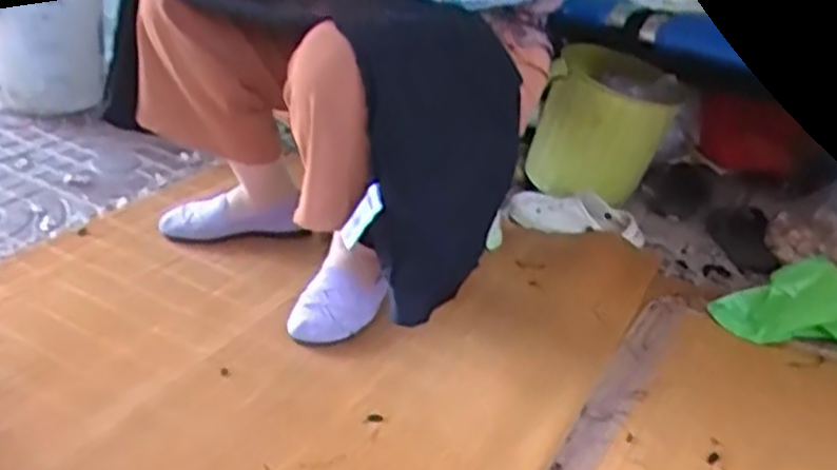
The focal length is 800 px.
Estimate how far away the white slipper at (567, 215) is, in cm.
149.2
